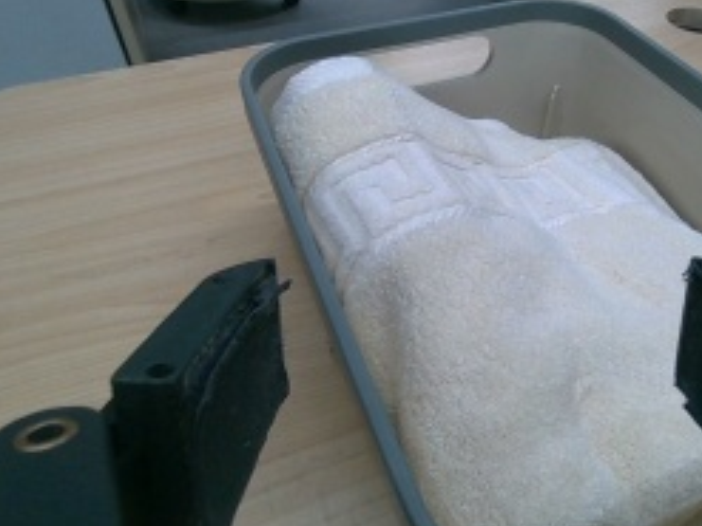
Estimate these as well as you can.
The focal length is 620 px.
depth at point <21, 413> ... 270 mm
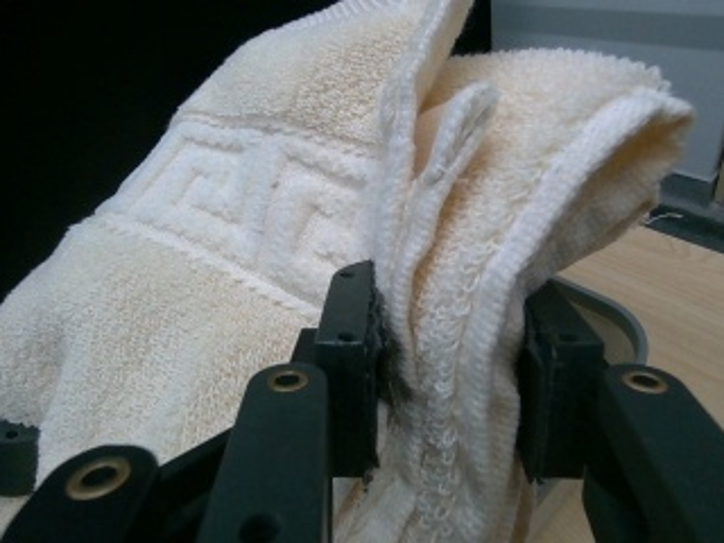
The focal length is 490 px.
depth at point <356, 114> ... 104 mm
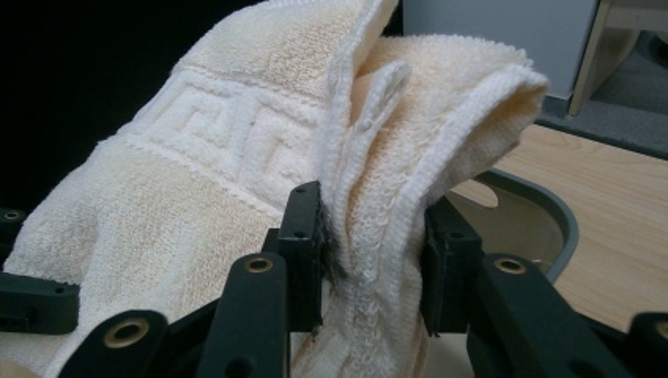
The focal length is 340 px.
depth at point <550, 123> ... 1252 mm
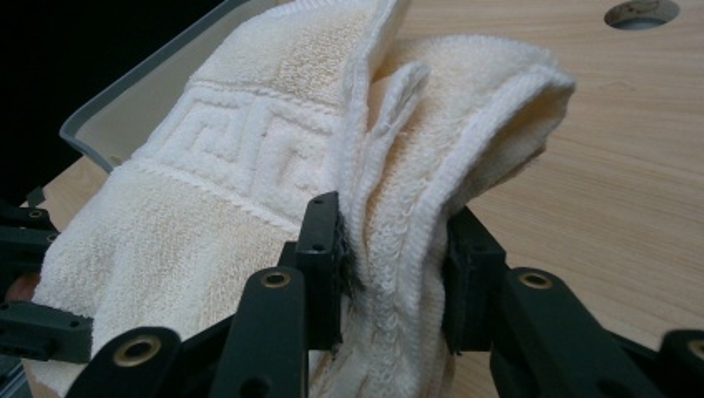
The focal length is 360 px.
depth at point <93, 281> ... 125 mm
